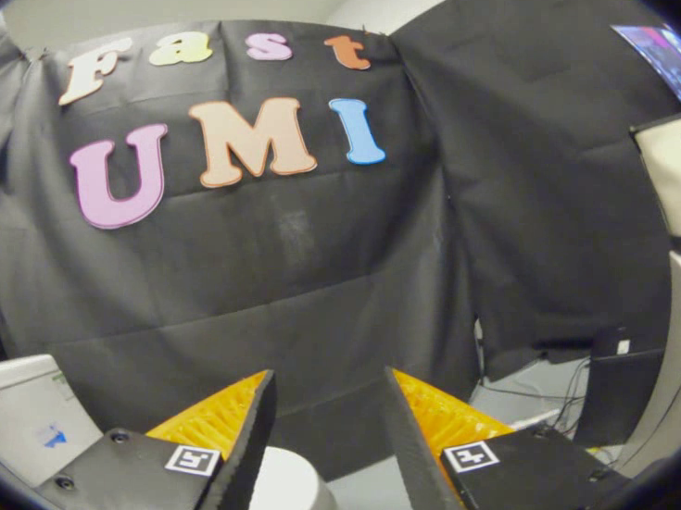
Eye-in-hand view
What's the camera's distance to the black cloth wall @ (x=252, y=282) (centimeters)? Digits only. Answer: 77.2
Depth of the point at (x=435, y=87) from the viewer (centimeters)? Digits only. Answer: 104.7
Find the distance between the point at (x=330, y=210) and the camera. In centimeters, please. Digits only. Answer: 88.2
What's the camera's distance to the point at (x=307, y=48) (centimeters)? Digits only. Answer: 94.4
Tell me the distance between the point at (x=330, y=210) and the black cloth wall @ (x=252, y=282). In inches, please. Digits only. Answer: 12.9
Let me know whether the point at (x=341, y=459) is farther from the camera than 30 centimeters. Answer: Yes
